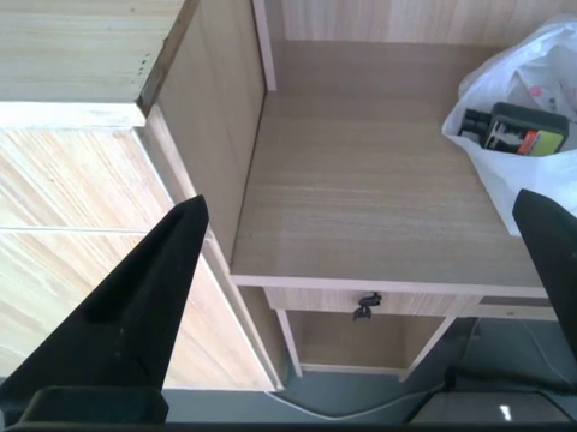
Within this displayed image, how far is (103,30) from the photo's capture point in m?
0.291

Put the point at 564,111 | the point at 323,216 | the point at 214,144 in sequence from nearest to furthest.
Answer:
1. the point at 214,144
2. the point at 323,216
3. the point at 564,111

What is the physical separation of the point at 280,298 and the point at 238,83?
0.274m

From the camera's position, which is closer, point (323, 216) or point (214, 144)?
point (214, 144)

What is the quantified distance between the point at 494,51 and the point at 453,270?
1.438 ft

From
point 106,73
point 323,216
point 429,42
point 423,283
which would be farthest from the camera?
point 429,42

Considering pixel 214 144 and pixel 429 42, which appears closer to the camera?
pixel 214 144

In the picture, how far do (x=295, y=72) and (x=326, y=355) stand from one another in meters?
0.652

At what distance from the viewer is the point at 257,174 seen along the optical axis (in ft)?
1.751

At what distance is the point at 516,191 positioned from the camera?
43.3 centimetres

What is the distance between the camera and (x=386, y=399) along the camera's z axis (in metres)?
0.984

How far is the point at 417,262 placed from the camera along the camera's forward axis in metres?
0.444

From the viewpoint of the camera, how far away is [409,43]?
68.1cm

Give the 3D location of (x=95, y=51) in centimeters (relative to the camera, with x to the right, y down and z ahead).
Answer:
(-12.6, -10.9, 27.7)

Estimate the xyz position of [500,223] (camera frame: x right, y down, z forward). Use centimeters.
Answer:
(25.6, 1.0, 46.5)

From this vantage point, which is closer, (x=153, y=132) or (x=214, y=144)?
(x=153, y=132)

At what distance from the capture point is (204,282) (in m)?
0.446

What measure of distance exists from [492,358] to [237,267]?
0.873 metres

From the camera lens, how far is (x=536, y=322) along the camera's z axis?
1.052 meters

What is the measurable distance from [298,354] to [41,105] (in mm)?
752

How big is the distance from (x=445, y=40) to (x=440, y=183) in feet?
1.020

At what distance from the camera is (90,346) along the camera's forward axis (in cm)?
7.8

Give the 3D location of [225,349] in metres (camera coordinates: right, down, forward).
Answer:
(-0.103, 0.222, 0.669)
